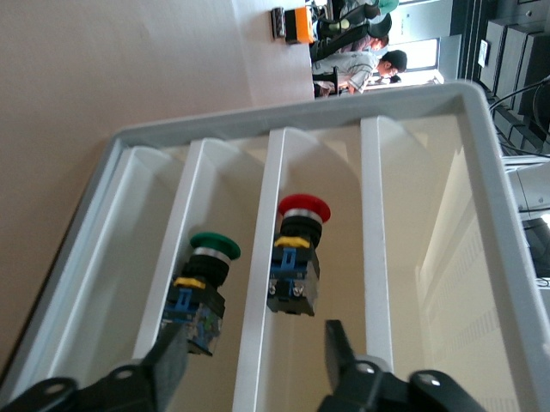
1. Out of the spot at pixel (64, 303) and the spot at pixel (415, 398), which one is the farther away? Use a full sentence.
Of the spot at pixel (64, 303) and the spot at pixel (415, 398), the one with the larger depth is the spot at pixel (64, 303).
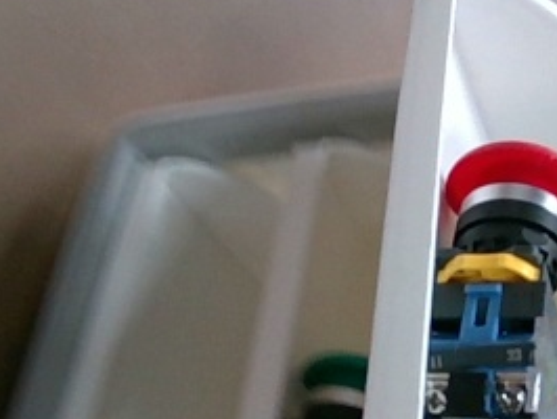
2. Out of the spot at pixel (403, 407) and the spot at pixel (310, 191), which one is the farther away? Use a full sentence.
Of the spot at pixel (403, 407) and the spot at pixel (310, 191), the one with the larger depth is the spot at pixel (310, 191).
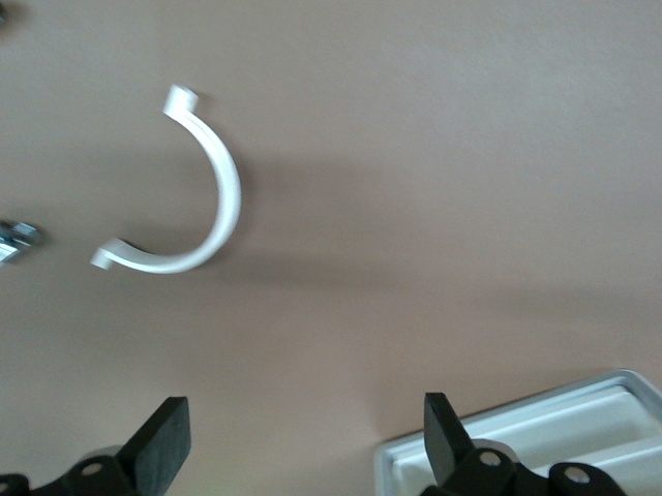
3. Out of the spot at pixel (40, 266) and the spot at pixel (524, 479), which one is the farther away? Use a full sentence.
Of the spot at pixel (40, 266) and the spot at pixel (524, 479), the one with the larger depth is the spot at pixel (40, 266).
